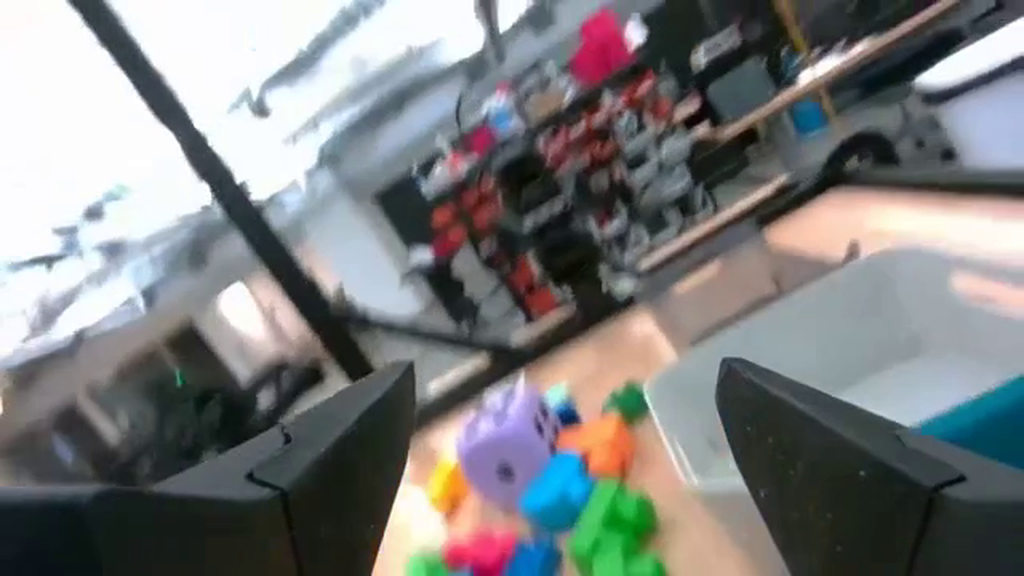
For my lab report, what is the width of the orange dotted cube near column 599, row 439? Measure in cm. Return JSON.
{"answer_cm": 6}
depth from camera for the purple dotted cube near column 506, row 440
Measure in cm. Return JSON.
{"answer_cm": 45}
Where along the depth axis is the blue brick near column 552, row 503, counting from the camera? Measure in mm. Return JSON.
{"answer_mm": 395}
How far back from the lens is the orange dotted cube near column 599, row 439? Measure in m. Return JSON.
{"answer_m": 0.43}
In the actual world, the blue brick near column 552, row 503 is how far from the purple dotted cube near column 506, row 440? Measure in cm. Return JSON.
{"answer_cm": 7}
